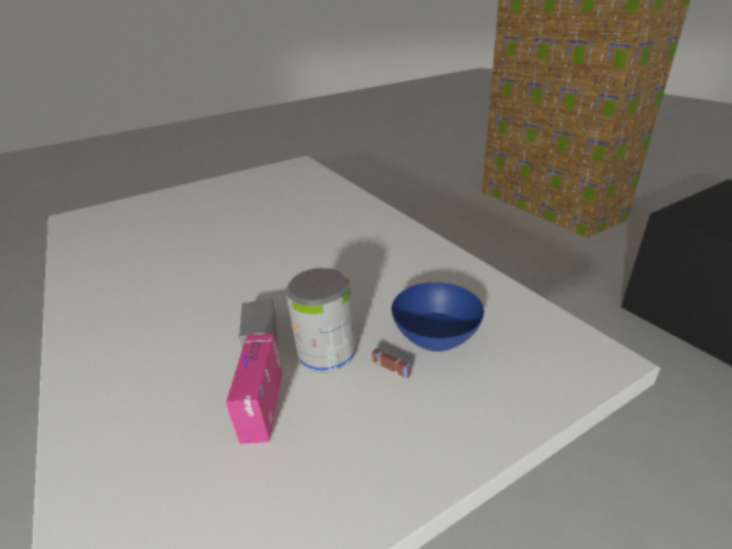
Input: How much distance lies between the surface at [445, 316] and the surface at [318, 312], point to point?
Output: 20 centimetres
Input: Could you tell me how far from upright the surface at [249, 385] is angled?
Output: 90°
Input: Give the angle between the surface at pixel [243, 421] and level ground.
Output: 90°
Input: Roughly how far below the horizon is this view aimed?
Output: 33°
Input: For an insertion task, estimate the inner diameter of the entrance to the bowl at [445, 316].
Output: 11 centimetres
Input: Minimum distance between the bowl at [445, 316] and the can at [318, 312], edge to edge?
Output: 5 centimetres
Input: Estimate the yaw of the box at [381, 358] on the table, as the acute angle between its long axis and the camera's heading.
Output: 50°
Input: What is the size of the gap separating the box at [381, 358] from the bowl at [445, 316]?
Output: 3 centimetres
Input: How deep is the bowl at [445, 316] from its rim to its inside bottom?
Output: 4 centimetres
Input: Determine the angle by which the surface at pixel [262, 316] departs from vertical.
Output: 90°
